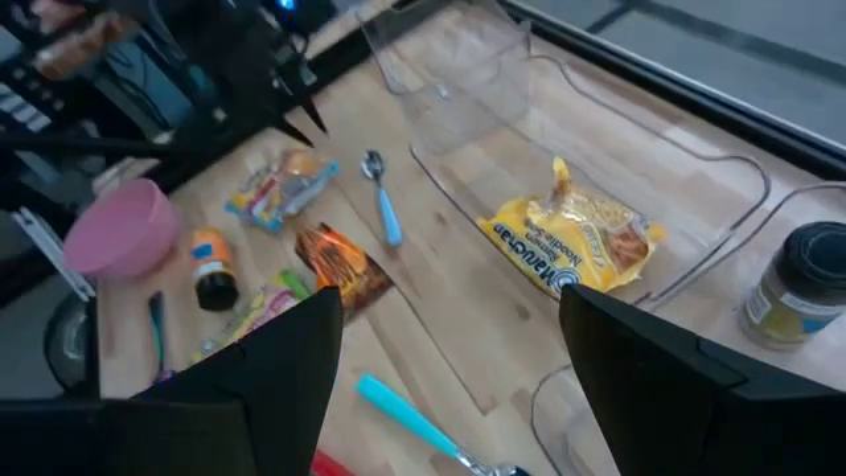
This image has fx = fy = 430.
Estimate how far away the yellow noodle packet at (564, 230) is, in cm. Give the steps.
Real span ≈ 12.1 cm
Opposite edges: (517, 198), (633, 279)
Span in pixels = √((633 − 517)² + (279 − 198)²) = 141 px
Distance from the camera = focal length × real span ÷ span in pixels = 430 × 12.1 ÷ 141 = 36.9 cm
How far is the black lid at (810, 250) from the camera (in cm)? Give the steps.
Real span ≈ 4.4 cm
Opposite edges: (810, 224), (810, 298)
Span in pixels = 298 − 224 = 74 px
Distance from the camera = focal length × real span ÷ span in pixels = 430 × 4.4 ÷ 74 = 25.6 cm
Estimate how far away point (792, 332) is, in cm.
28.8
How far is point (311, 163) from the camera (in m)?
0.554
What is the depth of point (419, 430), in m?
0.359
